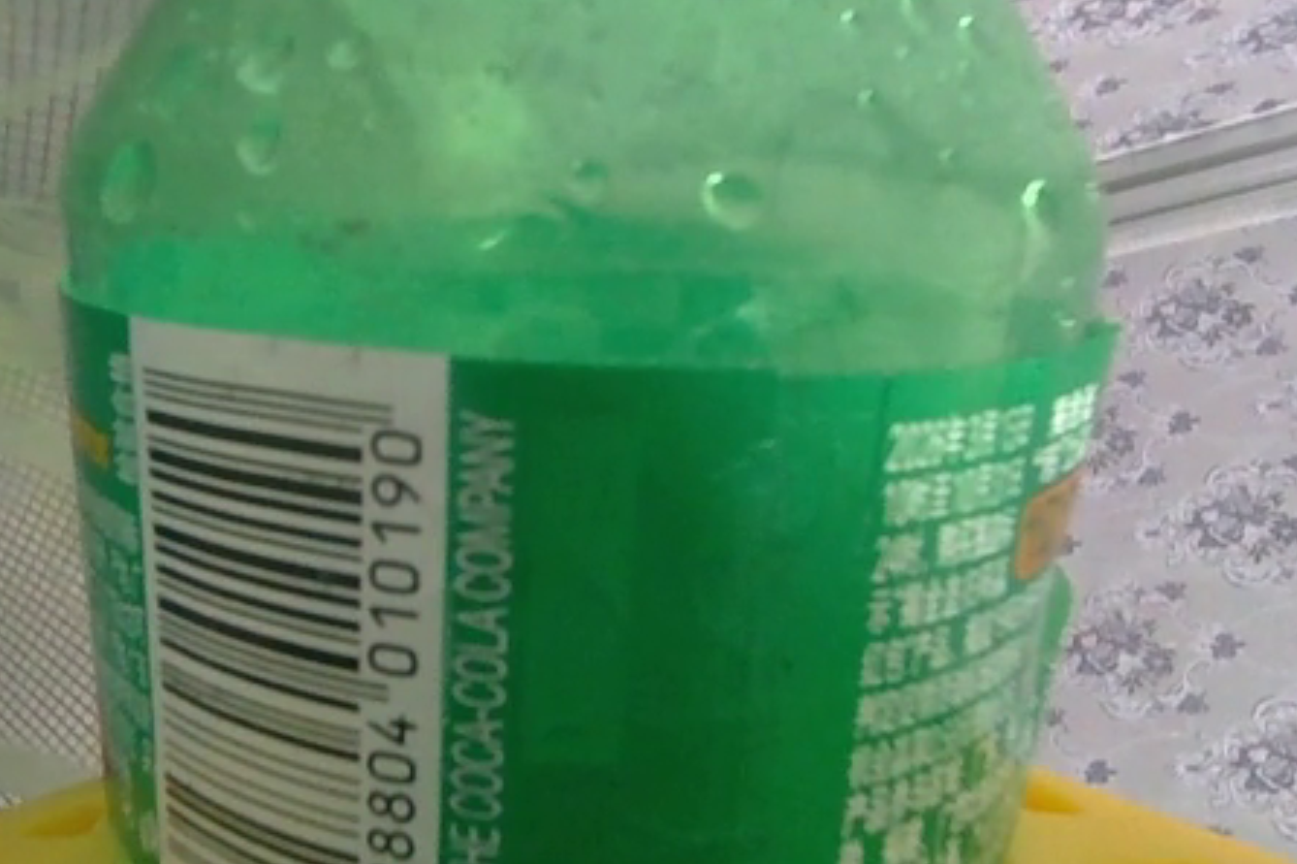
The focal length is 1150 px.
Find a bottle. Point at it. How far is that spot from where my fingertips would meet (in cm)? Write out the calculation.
Where the fingertips would meet: at (521, 824), depth: about 9.3 cm
Bottle: at (591, 341), depth: about 5.3 cm
Forward = object depth - fingertip depth = 5.3 - 9.3 = -4.0 cm
Right of the fingertips: about 0.3 cm
Down from the fingertips: about -3.7 cm
Distance = sqrt(forward^2 + right^2 + down^2) = sqrt((-4.0)^2 + 0.3^2 + (-3.7)^2) = 5.5 cm
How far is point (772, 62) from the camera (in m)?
0.057
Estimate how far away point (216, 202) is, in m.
0.059
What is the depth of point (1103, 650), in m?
0.576
